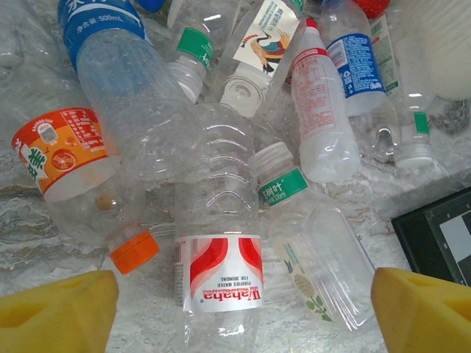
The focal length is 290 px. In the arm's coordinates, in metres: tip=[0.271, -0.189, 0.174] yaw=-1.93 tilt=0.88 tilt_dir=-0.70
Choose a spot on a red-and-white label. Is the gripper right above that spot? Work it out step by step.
Red-and-white label: pixel (221, 272)
Where the gripper would land: (182, 286)
Gap right in the picture ≈ 0.022 m
Gap up in the picture ≈ 0.008 m
Picture right, in the arm's axes = (cos(yaw), sin(yaw)) = (cos(-1.93), sin(-1.93)) = (-0.352, -0.936)
Picture up, in the arm's axes = (-sin(yaw), cos(yaw)) = (0.936, -0.352)
Move = gap right · picture right + gap up · picture up = 0.022 · (-0.352, -0.936) + 0.008 · (0.936, -0.352) = (0.000, -0.023) m
Target = tip + move = (0.271, -0.189) + (0.000, -0.023) = (0.271, -0.212) m
Length of the move = √(0.000² + (-0.023)²) = 0.023 m
Lined up (within 0.02 m)? 0.023 ≥ 0.02, so no
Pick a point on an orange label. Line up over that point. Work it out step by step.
Orange label: pixel (61, 141)
Where the gripper would land: (182, 286)
Gap right in the picture ≈ -0.084 m
Gap up in the picture ≈ 0.084 m
Picture right, in the arm's axes = (cos(yaw), sin(yaw)) = (cos(-1.93), sin(-1.93)) = (-0.352, -0.936)
Picture up, in the arm's axes = (-sin(yaw), cos(yaw)) = (0.936, -0.352)
Move = gap right · picture right + gap up · picture up = -0.084 · (-0.352, -0.936) + 0.084 · (0.936, -0.352) = (0.108, 0.049) m
Target = tip + move = (0.271, -0.189) + (0.108, 0.049) = (0.379, -0.140) m
Length of the move = √(0.108² + 0.049²) = 0.119 m
Lined up before moving (within 0.02 m)? 0.119 ≥ 0.02, so no
